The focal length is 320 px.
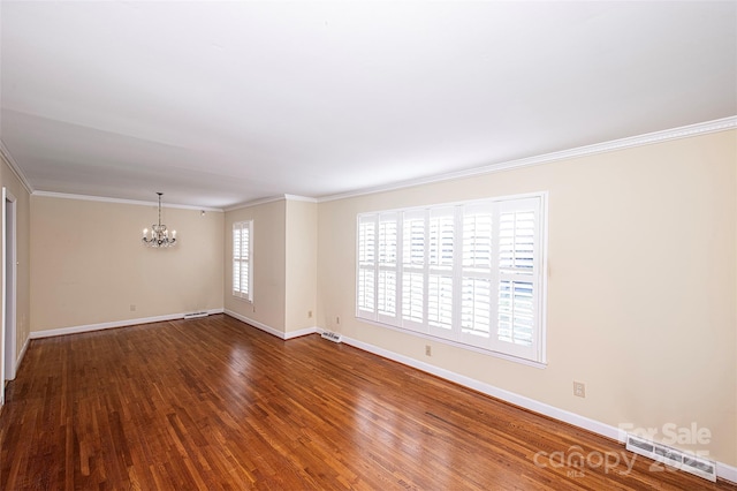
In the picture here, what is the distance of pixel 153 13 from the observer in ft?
3.99

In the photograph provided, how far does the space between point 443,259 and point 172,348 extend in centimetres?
441

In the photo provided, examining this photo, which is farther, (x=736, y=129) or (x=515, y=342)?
(x=515, y=342)

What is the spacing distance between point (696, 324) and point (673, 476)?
3.63 feet

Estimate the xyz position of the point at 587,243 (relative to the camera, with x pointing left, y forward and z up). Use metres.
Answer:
(-1.99, 2.86, 0.02)

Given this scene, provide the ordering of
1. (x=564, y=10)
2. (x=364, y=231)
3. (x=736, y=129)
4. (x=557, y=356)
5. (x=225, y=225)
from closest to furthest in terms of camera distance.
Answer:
(x=564, y=10)
(x=736, y=129)
(x=557, y=356)
(x=364, y=231)
(x=225, y=225)

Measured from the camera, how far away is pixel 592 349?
283 centimetres

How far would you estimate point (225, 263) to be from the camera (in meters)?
7.53

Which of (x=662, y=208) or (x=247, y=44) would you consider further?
(x=662, y=208)

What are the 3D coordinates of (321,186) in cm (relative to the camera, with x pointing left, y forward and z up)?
(69, 465, 87)

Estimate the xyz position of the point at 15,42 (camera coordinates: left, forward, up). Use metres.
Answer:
(1.56, 1.39, 0.90)

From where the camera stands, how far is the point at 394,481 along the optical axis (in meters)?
2.20

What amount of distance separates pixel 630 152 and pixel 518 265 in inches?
51.7

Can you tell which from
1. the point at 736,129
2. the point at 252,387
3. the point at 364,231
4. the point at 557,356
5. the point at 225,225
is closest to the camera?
the point at 736,129

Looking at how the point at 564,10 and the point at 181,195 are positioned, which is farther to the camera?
the point at 181,195

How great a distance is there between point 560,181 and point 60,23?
11.6 feet

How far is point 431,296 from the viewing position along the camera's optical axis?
403cm

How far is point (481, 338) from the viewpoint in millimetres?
3504

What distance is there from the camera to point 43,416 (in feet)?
9.71

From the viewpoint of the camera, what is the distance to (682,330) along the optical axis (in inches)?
95.0

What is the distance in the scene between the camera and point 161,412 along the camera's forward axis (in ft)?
10.1

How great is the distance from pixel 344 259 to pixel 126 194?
4.02m

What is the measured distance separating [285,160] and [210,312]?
547 centimetres
